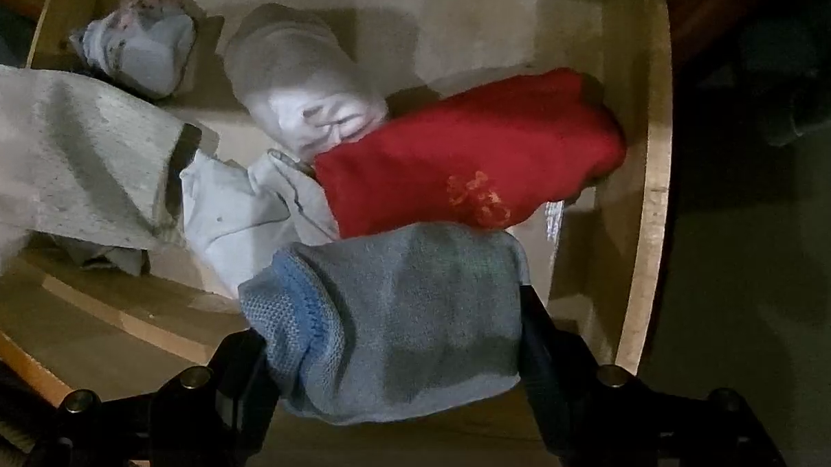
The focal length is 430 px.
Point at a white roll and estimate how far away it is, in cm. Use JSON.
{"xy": [295, 77], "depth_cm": 17.1}
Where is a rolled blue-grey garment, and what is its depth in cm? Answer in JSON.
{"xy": [405, 324], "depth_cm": 10.0}
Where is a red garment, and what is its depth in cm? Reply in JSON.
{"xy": [474, 152], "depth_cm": 16.5}
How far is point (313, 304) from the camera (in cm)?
9.4
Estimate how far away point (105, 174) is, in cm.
19.3
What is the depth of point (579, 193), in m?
0.196
